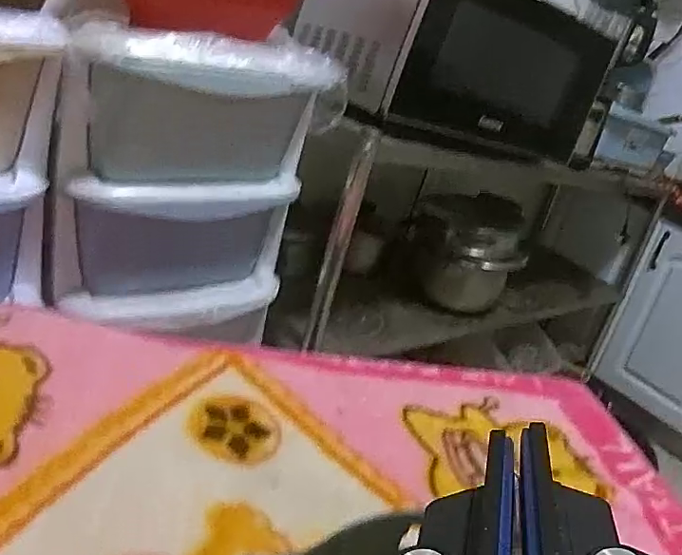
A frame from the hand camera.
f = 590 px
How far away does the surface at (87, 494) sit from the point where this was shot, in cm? 42.0cm
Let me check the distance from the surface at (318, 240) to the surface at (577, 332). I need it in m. 1.047m
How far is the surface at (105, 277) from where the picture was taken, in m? 0.747m
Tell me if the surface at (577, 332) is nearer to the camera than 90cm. Nope
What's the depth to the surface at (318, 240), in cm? 115.5cm
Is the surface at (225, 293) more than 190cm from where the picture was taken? Nope
